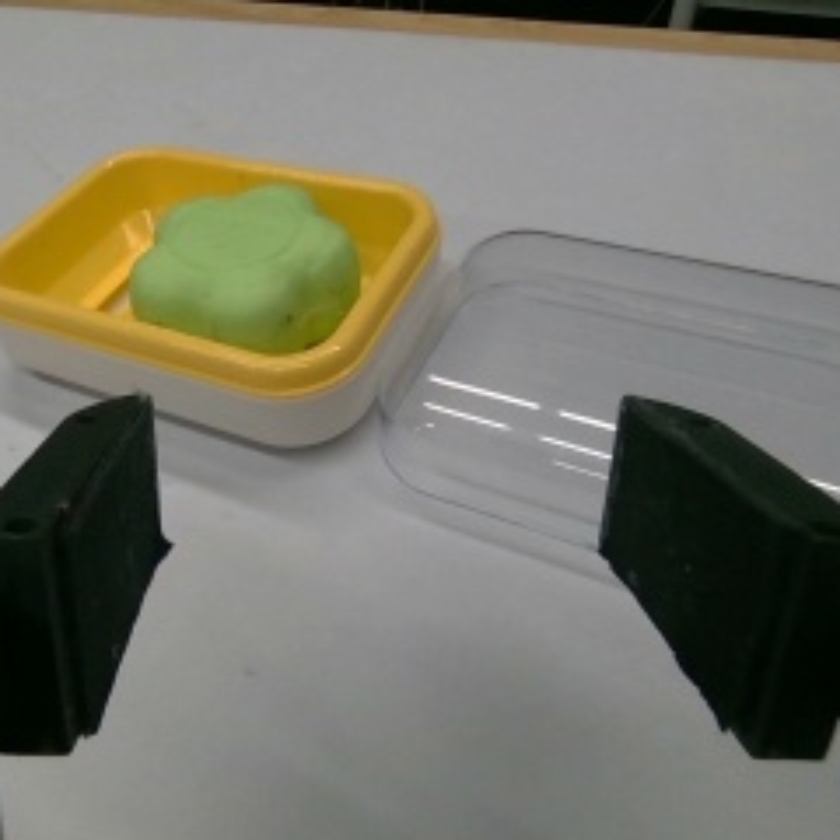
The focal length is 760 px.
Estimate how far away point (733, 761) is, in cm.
14.9
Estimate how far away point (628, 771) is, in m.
0.150
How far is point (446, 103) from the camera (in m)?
0.348
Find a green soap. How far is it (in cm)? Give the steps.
Location: (243, 281)
Endpoints: (134, 269), (358, 269)
Size in the image = 358 - 134 = 224 px
Physical size ~ 6.2 cm
Depth = focal length * physical size / size in the image = 760 * 6.2 / 224 = 21.0 cm
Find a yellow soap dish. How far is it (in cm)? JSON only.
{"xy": [285, 400], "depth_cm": 19.2}
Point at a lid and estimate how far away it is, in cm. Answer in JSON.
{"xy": [582, 323], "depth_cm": 23.6}
